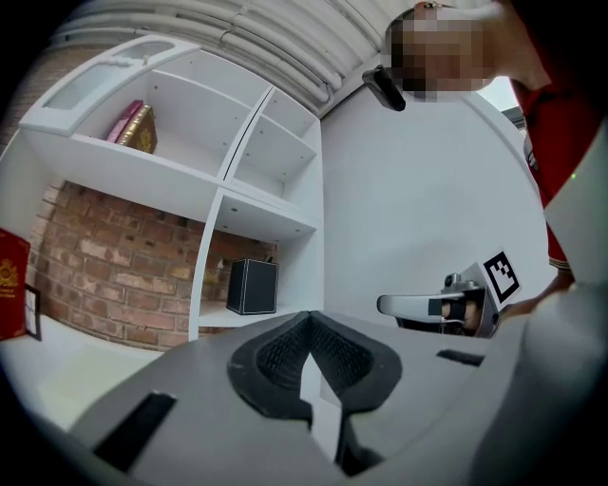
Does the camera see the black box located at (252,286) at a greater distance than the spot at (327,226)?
no
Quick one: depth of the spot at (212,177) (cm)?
approximately 24.6 centimeters
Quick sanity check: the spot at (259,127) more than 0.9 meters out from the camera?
no
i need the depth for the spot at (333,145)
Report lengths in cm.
approximately 102.3 centimeters
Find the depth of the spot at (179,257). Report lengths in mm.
approximately 401 millimeters
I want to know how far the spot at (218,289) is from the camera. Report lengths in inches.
approximately 18.4 inches
